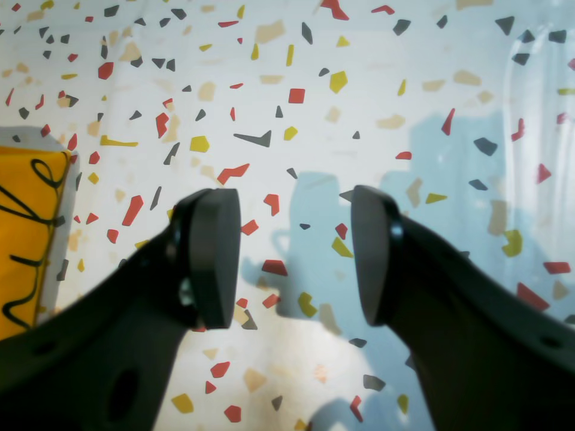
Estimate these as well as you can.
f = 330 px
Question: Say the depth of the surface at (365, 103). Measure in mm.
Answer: Approximately 182 mm.

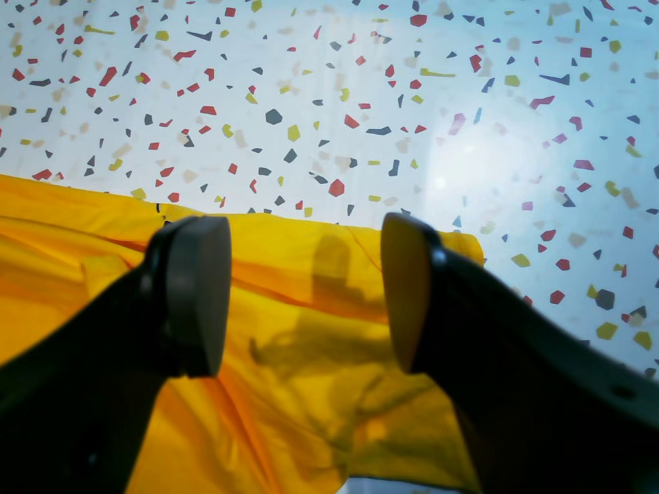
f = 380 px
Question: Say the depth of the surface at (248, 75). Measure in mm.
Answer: Approximately 327 mm.

